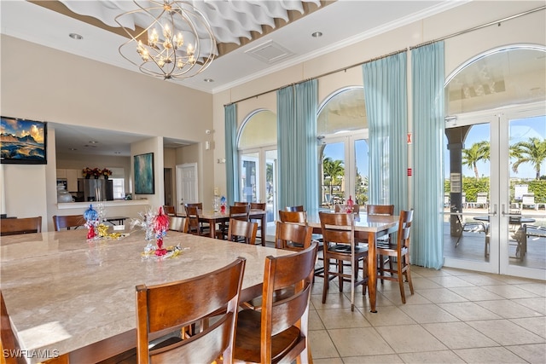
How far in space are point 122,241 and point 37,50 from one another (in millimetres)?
4803

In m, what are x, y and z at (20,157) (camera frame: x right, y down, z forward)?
(-4.29, -0.42, 4.54)

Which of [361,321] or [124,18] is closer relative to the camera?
[361,321]

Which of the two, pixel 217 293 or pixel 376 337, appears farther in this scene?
pixel 376 337

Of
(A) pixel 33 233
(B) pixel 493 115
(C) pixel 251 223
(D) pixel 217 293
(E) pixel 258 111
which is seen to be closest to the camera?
(D) pixel 217 293

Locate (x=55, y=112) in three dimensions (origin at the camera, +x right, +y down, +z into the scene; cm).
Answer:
(-398, -128, 490)

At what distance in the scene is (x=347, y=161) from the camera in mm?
5113

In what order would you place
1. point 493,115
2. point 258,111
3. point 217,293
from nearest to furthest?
1. point 217,293
2. point 493,115
3. point 258,111

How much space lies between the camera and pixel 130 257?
1.67 m

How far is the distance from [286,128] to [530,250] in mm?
4383

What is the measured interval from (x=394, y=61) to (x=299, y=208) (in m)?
2.87

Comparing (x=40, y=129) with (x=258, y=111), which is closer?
(x=40, y=129)

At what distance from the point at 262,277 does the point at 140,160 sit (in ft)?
22.1

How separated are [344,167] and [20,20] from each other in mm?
5893

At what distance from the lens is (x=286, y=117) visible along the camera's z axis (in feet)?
19.1

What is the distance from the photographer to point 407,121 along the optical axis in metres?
4.27

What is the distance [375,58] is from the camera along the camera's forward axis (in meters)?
4.58

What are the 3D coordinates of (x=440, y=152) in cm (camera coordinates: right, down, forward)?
(249, -44, 398)

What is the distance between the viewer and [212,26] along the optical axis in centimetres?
454

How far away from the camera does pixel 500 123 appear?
147 inches

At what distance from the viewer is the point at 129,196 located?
25.7ft

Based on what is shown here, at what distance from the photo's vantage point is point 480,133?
153 inches

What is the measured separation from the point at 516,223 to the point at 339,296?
8.80 feet
